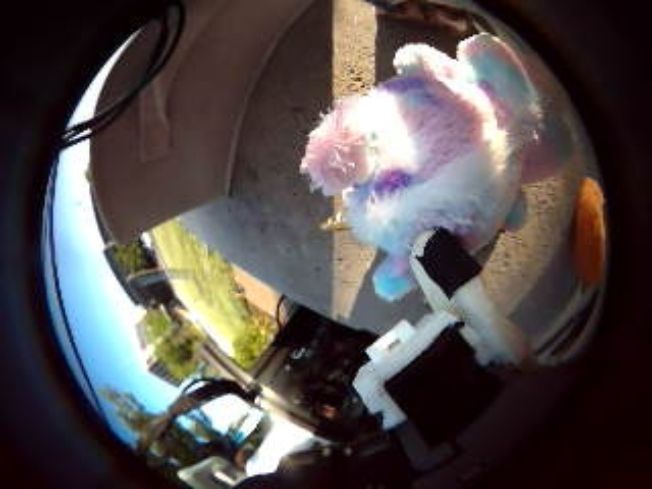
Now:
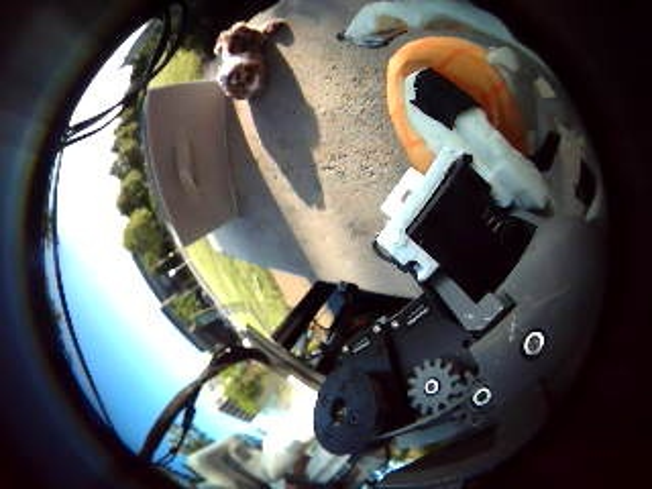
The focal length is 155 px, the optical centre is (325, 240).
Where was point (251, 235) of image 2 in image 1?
[239, 230]
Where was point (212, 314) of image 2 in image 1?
[156, 276]
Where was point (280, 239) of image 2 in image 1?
[298, 262]
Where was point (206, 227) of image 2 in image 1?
[167, 211]
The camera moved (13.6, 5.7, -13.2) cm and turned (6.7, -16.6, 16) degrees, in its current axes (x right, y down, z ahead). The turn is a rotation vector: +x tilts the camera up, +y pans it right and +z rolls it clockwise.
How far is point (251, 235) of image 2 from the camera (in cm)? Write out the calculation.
In image 1: (239, 230)
Lens distortion: too large to triangulate
Depth by eye ≈ 40.1 cm
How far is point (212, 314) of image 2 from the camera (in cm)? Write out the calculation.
In image 1: (156, 276)
Lens distortion: too large to triangulate
Depth by eye ≈ 166.8 cm
